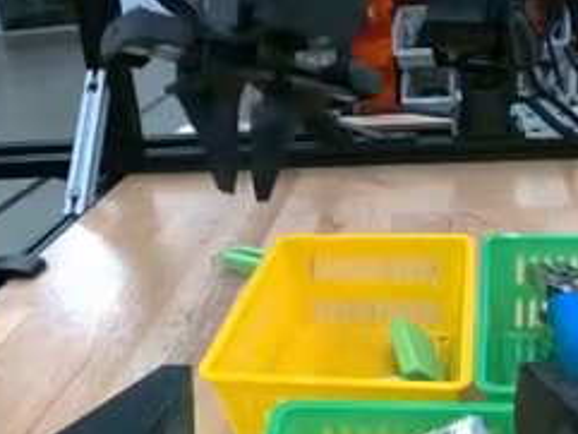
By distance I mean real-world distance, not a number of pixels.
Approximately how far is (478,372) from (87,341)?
0.268 meters

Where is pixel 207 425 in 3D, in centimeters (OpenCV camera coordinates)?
(-4.2, 10.7, 39.2)

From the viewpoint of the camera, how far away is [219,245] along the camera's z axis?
2.002 ft

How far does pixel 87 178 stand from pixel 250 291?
1.266 feet

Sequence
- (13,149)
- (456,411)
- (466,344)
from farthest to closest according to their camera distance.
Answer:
(13,149) > (466,344) > (456,411)

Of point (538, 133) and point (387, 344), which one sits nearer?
point (387, 344)

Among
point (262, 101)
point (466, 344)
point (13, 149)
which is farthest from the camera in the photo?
point (13, 149)

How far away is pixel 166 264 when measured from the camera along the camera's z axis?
0.590 m

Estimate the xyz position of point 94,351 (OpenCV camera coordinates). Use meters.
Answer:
(-0.120, 0.083, 0.473)

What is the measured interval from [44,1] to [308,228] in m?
4.460

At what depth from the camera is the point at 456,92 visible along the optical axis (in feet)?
2.413

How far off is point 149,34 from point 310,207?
0.884 ft

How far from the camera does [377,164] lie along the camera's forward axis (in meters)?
0.765

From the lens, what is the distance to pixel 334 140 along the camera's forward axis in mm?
777

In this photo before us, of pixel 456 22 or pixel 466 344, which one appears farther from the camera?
pixel 456 22

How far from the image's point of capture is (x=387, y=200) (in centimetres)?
67.1

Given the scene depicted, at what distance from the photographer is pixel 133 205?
72.5cm

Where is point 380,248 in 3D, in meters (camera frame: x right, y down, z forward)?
(0.052, 0.018, 0.445)

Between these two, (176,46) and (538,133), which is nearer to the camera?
(176,46)

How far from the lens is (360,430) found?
29.8cm

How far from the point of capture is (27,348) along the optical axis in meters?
0.485

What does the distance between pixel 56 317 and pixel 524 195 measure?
0.385 m
